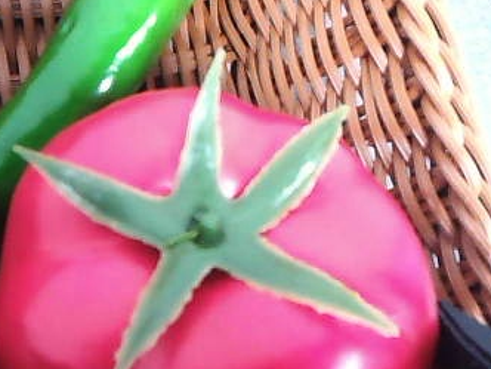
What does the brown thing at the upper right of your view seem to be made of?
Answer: Woven wicker
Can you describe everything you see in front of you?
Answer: A large pinkish-red tomato with a green, star-shaped leafy top fills most of my view. A shiny green vegetable that looks like a pepper lies beside it at the upper left, and brown wickerwork is behind them. Part of something dark shows at the lower right edge.
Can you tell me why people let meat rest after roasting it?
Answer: Resting lets the juices settle back through the meat, so less runs out when it's carved.
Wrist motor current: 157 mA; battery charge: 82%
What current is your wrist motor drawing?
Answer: My wrist motor is drawing 157 mA.
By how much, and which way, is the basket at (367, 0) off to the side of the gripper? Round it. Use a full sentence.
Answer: The lateral offset of the basket at (367, 0) from the gripper fingertips is 3 cm right.
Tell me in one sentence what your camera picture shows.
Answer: It shows a close-up of a pinkish-red tomato next to a glossy green vegetable, with a woven basket around them.
